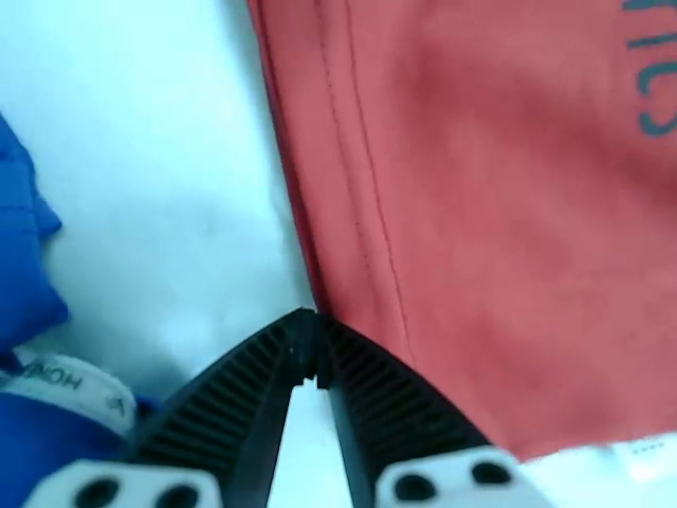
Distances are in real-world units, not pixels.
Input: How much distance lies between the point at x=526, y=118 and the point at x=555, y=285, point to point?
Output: Looks like 4.9 centimeters.
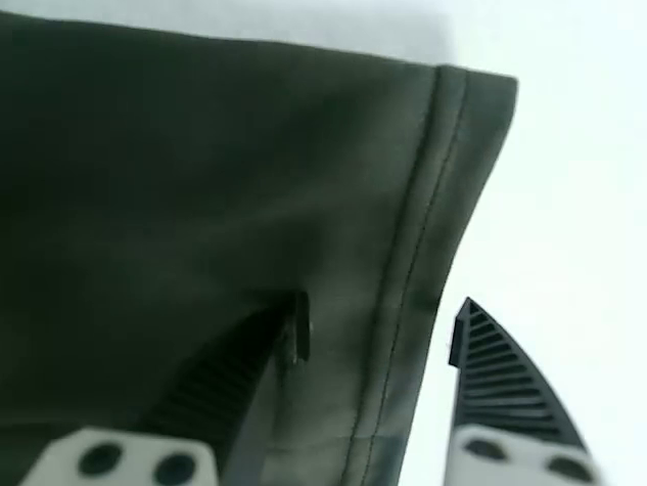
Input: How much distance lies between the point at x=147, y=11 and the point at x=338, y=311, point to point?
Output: Looks like 9.7 centimeters.
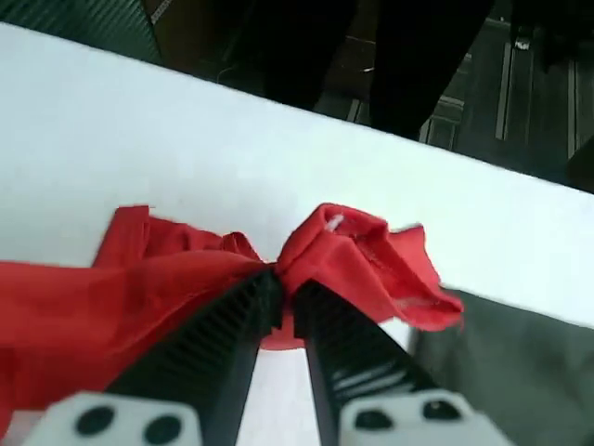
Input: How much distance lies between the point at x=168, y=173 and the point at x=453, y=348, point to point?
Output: Looks like 29.6 centimeters.
